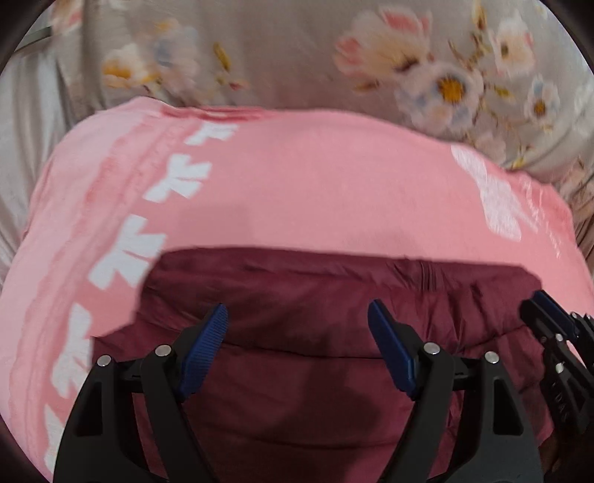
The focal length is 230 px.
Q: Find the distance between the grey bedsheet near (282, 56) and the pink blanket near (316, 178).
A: 9.9 in.
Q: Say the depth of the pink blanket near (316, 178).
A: 12.5 in.
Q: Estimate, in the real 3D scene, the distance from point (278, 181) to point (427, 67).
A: 14.6 in.
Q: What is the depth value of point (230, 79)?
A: 14.4 in.
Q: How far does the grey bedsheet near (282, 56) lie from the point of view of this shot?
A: 12.4 in.
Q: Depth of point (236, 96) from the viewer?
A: 16.0 in.
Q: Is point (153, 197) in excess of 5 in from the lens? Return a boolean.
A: True
